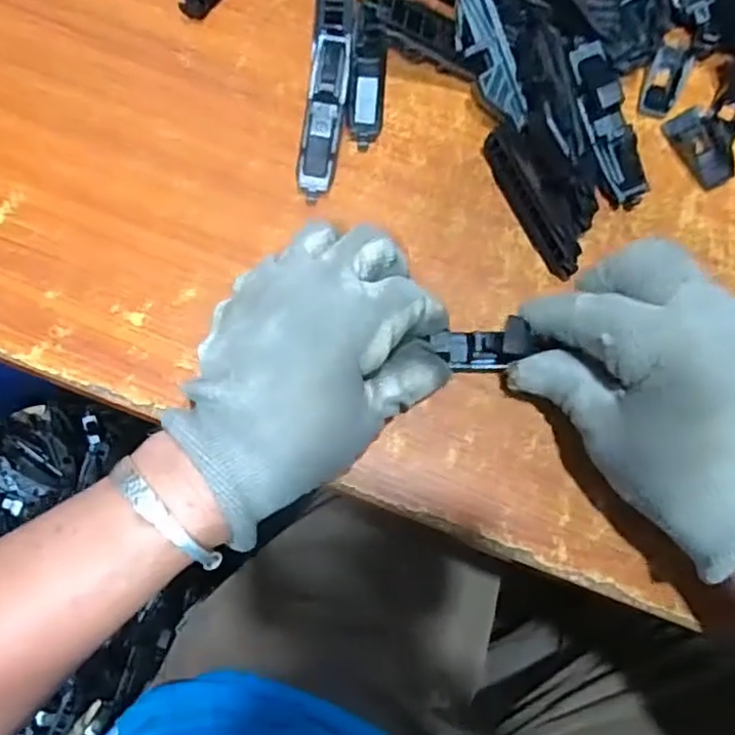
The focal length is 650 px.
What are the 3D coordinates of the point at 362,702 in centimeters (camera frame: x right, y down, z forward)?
(-0.3, 19.6, 36.3)

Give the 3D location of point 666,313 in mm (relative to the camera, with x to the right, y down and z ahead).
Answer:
(111, -19, 262)

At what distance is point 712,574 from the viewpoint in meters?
0.259

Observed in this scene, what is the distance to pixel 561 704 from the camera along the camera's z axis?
0.464m

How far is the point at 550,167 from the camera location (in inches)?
13.38

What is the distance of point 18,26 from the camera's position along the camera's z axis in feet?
1.200

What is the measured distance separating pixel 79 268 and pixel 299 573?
0.216 metres

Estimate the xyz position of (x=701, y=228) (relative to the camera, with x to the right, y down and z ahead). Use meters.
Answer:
(0.166, -0.068, 0.359)

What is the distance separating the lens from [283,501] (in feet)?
0.873

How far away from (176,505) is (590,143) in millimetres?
267

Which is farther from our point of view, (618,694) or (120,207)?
(618,694)

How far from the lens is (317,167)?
1.114 ft

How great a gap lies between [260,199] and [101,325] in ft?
0.345

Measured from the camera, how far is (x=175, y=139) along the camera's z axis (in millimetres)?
356

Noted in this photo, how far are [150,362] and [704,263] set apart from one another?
283 millimetres

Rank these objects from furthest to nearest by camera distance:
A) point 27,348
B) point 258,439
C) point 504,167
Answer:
point 504,167 → point 27,348 → point 258,439

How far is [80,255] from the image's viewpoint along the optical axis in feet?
1.089

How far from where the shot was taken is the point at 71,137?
351 mm

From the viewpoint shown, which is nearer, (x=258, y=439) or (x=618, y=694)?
(x=258, y=439)

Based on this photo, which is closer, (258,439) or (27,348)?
(258,439)

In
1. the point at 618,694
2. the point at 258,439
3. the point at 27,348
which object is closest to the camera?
the point at 258,439

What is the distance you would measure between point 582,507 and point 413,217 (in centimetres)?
16.6

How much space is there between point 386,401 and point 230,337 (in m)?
0.074
